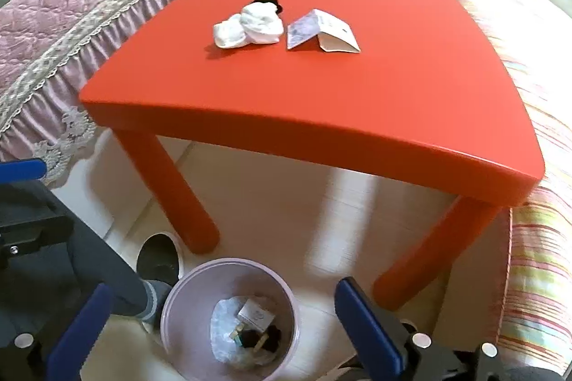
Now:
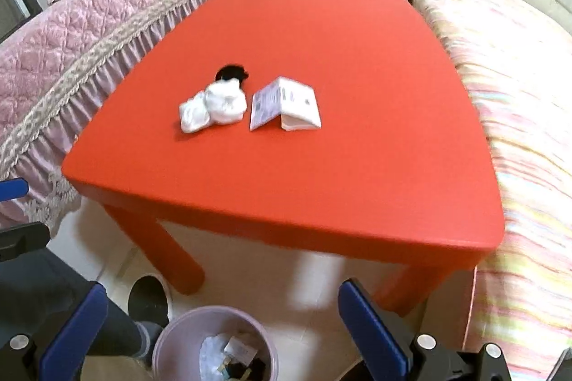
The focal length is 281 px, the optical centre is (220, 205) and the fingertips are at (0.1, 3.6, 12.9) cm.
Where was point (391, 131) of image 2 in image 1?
[426, 65]
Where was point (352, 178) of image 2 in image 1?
[394, 94]
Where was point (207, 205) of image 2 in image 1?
[245, 110]
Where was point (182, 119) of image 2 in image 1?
[217, 36]
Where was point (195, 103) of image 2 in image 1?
[230, 23]
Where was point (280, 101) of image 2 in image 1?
[318, 25]
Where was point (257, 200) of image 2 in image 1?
[299, 105]
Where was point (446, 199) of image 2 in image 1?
[484, 126]
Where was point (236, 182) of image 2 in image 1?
[275, 90]
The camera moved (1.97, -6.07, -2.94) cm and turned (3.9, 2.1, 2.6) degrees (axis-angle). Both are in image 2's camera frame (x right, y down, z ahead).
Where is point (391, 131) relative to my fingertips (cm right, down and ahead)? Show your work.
In image 1: (426, 65)
Lens distortion: too large to triangulate
Depth by eye ~ 24.0 cm
Right of the camera ~ 17.4 cm
Down from the camera ~ -7.6 cm
Offset = (right, down, depth) - fingertips = (17.4, -7.6, 24.0) - (0.1, 3.6, 12.9) = (17.3, -11.2, 11.1) cm
Would closing now pinch that exact spot? no
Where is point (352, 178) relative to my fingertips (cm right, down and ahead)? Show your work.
In image 1: (394, 94)
Lens distortion: too large to triangulate
Depth by eye ~ 22.3 cm
Right of the camera ~ 11.4 cm
Down from the camera ~ -2.4 cm
Offset = (right, down, depth) - fingertips = (11.4, -2.4, 22.3) - (0.1, 3.6, 12.9) = (11.3, -6.0, 9.4) cm
Would closing now pinch that exact spot? no
